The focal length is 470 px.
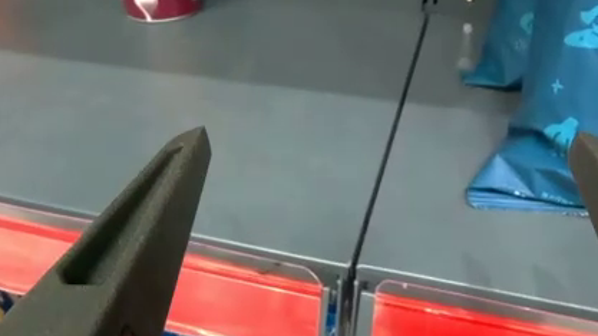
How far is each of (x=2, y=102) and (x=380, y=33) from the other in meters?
0.266

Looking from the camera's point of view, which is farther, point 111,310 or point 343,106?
point 343,106

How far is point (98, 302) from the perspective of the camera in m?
0.077

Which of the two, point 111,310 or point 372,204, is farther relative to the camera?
point 372,204

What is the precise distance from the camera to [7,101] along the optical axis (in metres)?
0.328

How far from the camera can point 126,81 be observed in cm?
33.9

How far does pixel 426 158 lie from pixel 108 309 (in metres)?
0.207

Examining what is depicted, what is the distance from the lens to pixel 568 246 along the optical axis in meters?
0.202

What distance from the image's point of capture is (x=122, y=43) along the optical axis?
0.383 meters

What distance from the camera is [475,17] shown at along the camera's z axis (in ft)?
1.259

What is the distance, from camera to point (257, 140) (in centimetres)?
28.0

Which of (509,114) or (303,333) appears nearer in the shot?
(303,333)

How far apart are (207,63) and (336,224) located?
0.181 m

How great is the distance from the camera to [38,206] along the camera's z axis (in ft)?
0.826

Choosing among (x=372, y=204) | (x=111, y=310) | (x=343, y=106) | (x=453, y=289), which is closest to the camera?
(x=111, y=310)

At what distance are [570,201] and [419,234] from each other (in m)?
0.074

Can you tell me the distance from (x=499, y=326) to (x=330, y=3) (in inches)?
12.81

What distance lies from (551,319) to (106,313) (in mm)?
168

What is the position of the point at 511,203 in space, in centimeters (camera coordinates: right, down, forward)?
(10.4, 1.7, 22.0)

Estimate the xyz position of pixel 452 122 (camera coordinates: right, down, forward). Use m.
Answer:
(0.094, -0.028, 0.278)

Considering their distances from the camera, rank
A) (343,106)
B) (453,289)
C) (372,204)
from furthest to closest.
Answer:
(343,106), (372,204), (453,289)

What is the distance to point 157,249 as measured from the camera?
95mm

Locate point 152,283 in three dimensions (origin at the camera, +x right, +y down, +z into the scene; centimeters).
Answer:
(-2.7, 2.1, 9.3)
